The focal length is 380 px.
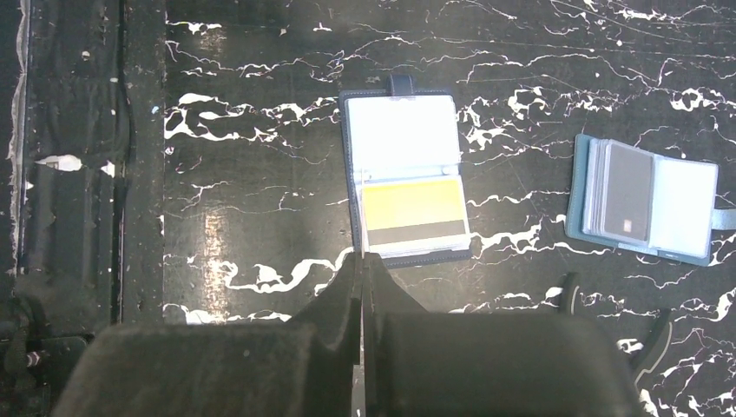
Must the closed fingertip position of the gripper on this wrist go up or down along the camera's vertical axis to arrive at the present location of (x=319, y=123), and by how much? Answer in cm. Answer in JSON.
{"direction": "up", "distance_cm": 9.6}

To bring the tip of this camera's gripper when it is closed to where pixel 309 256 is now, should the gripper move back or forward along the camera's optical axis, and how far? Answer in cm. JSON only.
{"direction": "forward", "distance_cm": 16.3}

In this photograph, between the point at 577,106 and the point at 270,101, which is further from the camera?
the point at 577,106

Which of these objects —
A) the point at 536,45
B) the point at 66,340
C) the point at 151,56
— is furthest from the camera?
the point at 536,45

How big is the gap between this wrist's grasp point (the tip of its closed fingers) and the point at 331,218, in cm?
17.3

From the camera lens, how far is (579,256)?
356 mm

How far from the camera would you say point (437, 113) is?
0.33 metres

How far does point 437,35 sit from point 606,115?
19.1cm

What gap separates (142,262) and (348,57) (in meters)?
0.24

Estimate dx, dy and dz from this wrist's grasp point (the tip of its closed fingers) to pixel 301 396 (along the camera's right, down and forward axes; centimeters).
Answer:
(-0.4, -0.2, -11.4)

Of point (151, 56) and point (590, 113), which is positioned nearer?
point (151, 56)

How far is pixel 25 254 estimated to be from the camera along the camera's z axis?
276mm

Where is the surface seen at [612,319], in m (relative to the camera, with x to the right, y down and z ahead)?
(0.232, 0.102, 0.355)

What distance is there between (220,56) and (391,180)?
0.18 m

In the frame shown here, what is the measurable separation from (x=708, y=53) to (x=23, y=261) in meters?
0.68

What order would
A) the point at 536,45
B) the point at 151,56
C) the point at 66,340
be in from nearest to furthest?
the point at 66,340
the point at 151,56
the point at 536,45

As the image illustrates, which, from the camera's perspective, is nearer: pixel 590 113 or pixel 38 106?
pixel 38 106

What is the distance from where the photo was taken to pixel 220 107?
0.31 m

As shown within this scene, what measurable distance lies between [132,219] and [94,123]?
8.3cm

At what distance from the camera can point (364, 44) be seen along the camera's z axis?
1.125 ft

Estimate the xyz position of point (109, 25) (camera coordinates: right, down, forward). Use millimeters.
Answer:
(-214, -155, 308)

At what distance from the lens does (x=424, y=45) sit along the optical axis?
0.35 meters

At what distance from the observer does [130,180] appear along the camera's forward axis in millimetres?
297

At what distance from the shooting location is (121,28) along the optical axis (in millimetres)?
310

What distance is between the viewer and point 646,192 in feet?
1.19

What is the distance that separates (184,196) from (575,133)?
366 mm

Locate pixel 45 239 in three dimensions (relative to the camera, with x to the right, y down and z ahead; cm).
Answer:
(-24.4, 2.0, 28.0)
